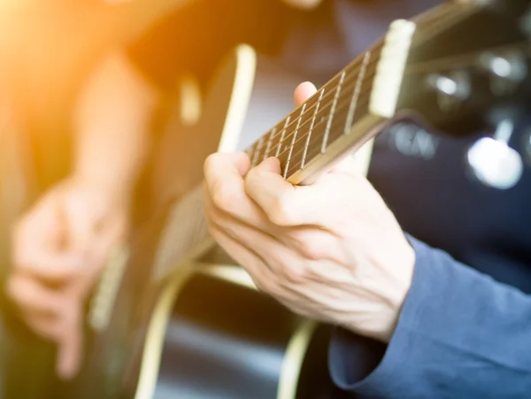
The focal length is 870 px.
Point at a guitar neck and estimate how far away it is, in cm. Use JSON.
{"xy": [338, 111], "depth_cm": 43.1}
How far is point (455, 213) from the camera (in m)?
0.606
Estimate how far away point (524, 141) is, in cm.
57.7
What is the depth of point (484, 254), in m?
0.602
